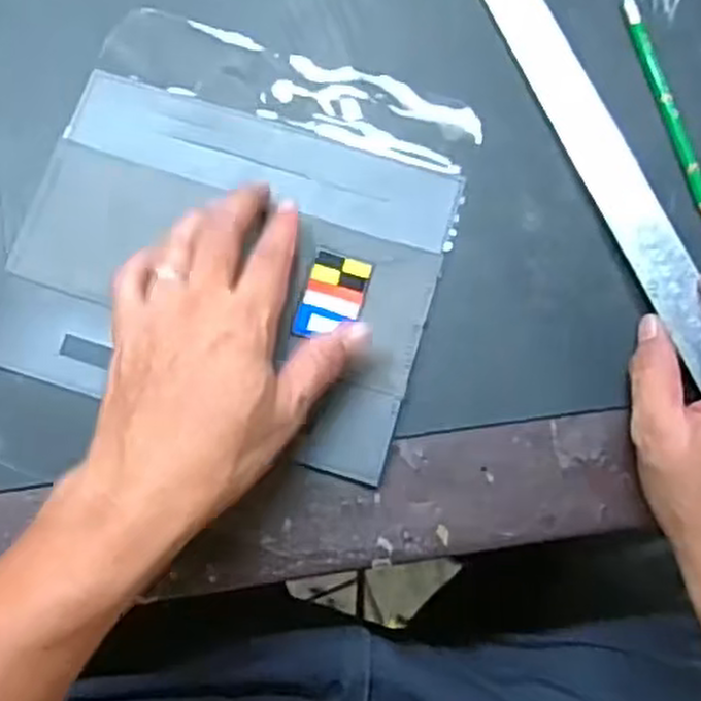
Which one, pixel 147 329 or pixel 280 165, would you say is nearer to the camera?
pixel 147 329

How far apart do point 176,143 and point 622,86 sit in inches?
9.95

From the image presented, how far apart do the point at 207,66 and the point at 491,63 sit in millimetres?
161

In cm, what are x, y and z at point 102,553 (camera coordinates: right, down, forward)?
(-10.1, 8.2, 32.1)

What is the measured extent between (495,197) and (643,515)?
18.5cm

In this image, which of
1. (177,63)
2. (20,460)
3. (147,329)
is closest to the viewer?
(147,329)

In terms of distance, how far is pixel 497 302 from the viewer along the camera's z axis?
0.439 m

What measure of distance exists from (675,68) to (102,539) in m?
0.395

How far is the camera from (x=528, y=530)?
422mm

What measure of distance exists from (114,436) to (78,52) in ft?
0.776

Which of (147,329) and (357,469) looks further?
(357,469)

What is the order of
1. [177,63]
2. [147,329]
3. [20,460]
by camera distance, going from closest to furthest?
[147,329] → [20,460] → [177,63]

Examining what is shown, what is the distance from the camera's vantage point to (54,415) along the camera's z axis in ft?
1.350

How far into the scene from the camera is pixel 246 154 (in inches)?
17.32

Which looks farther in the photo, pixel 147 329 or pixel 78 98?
pixel 78 98

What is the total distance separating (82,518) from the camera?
1.071 ft

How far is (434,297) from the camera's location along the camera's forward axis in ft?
1.427

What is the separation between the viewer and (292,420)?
0.371 meters

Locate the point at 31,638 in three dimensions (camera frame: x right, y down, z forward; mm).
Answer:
(-125, 112, 310)

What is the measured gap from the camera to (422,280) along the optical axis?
1.427ft

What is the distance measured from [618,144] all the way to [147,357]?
279 millimetres

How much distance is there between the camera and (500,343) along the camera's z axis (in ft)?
1.431

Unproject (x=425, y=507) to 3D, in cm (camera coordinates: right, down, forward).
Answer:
(3.8, 8.1, 42.4)
